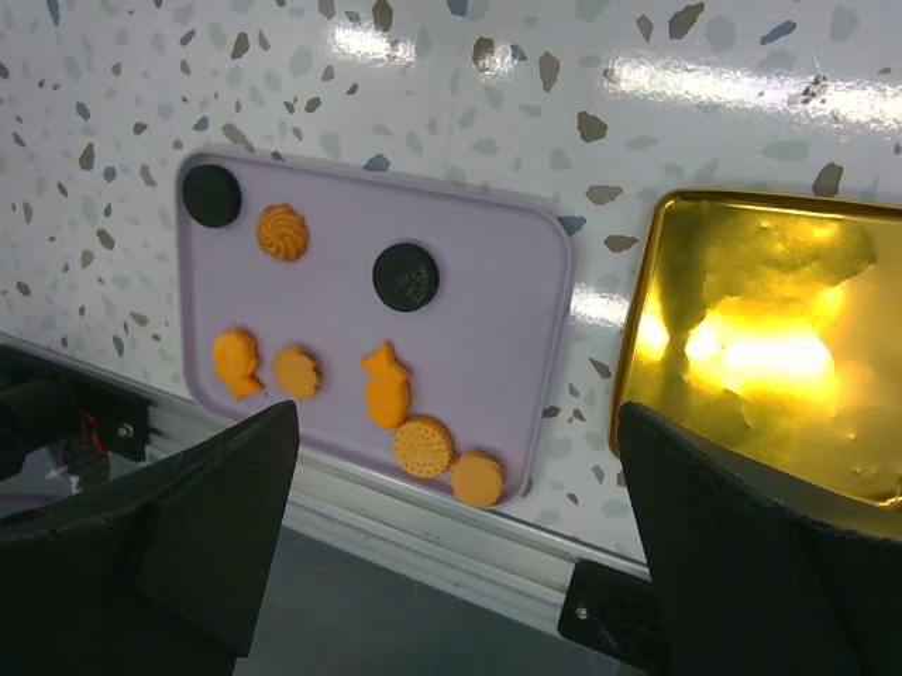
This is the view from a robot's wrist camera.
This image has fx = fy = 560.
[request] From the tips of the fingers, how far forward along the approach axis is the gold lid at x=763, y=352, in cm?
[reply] ~12.2 cm
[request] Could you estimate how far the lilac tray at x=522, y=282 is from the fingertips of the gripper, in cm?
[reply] ~22.1 cm
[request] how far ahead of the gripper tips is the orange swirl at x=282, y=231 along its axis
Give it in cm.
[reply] ~23.4 cm
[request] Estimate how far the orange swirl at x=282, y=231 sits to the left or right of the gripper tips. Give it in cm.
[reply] 12.7 cm to the left
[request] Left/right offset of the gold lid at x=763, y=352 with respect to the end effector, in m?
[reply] 0.177 m to the right
